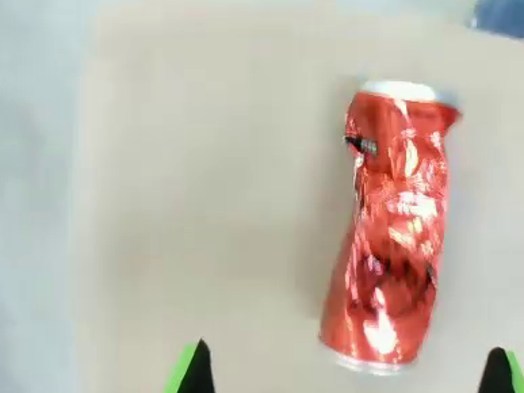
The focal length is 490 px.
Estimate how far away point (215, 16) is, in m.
0.234
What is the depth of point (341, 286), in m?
0.218
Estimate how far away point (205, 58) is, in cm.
23.8
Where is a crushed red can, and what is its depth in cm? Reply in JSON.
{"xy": [378, 304], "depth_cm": 21.3}
